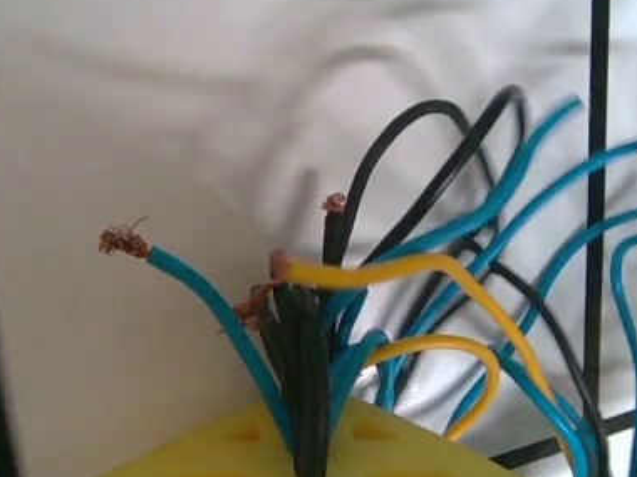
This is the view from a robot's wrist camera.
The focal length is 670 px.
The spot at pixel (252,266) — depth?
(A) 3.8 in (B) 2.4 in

(A) 3.8 in

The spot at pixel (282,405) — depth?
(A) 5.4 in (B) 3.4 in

(B) 3.4 in

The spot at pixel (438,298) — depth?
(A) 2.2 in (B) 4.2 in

(B) 4.2 in

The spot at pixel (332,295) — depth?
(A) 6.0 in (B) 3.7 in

(B) 3.7 in

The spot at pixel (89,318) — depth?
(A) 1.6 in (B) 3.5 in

(B) 3.5 in

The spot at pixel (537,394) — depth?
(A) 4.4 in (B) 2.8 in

(A) 4.4 in

